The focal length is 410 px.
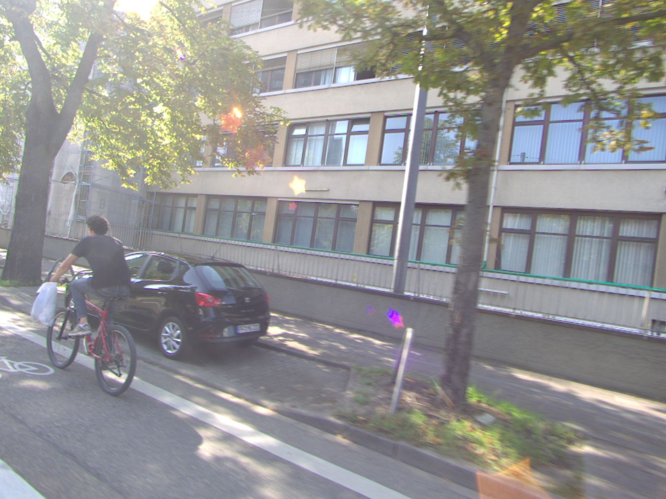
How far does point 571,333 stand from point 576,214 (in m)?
9.92

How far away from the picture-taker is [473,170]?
4446mm

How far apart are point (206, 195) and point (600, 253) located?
69.1 feet

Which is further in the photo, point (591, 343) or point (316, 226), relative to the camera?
point (316, 226)

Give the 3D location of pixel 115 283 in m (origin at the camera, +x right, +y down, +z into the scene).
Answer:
(-2.11, 0.32, 3.96)

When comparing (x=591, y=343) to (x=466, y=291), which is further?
(x=591, y=343)

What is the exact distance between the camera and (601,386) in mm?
6974

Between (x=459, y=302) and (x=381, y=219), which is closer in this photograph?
(x=459, y=302)

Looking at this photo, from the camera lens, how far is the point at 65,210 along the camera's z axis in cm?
2849

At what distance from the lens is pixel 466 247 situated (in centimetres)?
444

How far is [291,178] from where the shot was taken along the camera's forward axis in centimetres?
2233

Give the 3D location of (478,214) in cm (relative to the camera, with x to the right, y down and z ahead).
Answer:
(156, -36, 443)

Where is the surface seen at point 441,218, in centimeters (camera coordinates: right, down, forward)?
(483, -131, 1845)

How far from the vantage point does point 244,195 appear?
2399 centimetres

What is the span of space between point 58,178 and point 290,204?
1563 cm

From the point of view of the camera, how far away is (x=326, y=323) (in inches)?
387

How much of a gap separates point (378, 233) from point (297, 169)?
18.8ft

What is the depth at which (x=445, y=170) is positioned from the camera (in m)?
4.68

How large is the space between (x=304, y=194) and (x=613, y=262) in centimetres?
1387

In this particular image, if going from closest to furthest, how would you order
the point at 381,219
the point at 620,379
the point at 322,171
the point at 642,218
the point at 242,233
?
the point at 620,379
the point at 642,218
the point at 381,219
the point at 322,171
the point at 242,233

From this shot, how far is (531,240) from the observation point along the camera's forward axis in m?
16.2

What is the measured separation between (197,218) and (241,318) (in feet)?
70.6

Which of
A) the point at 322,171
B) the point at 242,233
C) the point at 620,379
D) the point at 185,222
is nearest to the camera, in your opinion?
the point at 620,379
